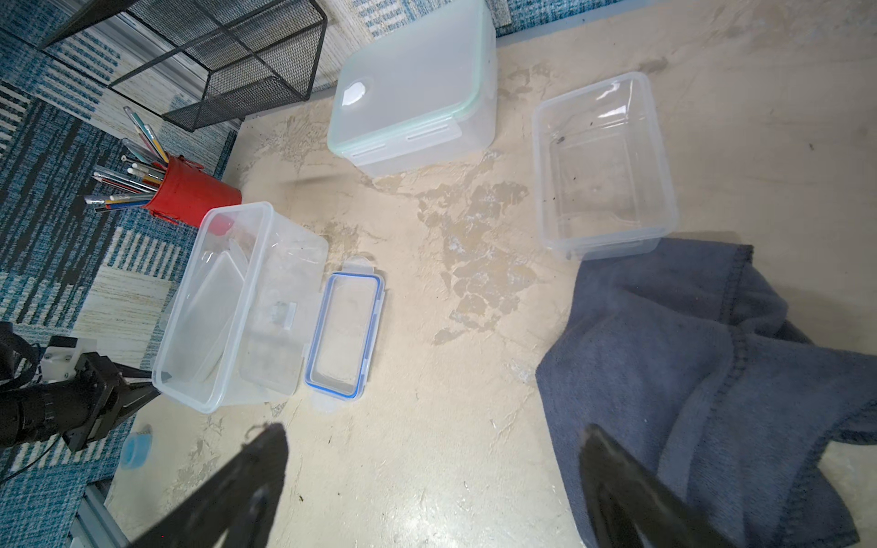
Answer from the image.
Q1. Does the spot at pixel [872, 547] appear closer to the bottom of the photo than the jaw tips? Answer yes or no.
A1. Yes.

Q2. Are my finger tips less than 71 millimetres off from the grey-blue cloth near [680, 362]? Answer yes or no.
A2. No.

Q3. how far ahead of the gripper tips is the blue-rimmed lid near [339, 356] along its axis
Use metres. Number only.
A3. 0.227

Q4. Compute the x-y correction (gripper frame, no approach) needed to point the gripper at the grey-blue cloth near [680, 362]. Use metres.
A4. 0.131 to the right / 0.026 down

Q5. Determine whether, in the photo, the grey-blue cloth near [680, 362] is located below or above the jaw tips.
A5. Above.

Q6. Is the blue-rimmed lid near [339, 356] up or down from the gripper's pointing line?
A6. down

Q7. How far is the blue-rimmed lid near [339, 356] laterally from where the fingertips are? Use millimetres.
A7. 116 to the left

